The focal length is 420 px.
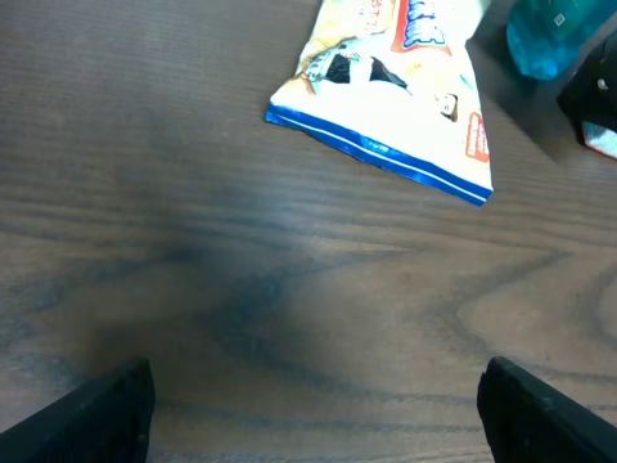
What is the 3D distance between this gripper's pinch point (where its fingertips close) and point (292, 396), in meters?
0.10

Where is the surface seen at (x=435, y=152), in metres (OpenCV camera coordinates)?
(0.071, -0.044, 0.232)

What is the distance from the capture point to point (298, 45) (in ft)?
0.86

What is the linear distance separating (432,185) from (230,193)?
0.386 feet

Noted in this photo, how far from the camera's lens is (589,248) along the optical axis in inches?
10.38

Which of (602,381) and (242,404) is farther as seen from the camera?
(602,381)

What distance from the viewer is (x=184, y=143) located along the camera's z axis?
0.21 m

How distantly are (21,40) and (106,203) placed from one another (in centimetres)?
10.2

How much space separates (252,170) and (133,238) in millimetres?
68

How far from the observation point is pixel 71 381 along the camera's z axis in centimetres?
16.2

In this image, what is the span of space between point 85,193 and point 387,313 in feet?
0.51

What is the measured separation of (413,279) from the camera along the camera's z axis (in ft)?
0.72

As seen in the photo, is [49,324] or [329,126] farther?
[329,126]

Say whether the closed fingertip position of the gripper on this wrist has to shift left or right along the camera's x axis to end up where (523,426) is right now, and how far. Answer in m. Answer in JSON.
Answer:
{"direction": "right", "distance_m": 0.039}

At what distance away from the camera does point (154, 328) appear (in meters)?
0.18

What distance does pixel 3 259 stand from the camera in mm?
172

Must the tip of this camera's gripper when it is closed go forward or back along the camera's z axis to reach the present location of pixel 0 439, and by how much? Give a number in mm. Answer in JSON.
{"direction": "back", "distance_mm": 34}

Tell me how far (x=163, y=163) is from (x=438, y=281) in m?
0.15

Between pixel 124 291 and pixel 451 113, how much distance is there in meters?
0.19

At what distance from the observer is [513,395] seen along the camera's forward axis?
0.260ft

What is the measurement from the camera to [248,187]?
0.21 metres

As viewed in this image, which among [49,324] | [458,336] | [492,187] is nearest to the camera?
[49,324]

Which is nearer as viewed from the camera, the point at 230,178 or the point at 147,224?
the point at 147,224

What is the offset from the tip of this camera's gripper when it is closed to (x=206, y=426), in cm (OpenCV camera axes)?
(-4.2, 4.5, 7.3)

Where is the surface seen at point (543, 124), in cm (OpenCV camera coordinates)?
(17.1, -7.8, 30.0)

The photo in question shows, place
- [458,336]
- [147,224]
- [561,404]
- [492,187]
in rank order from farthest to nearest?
1. [492,187]
2. [458,336]
3. [147,224]
4. [561,404]

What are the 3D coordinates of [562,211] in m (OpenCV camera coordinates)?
(0.166, -0.013, 0.270)
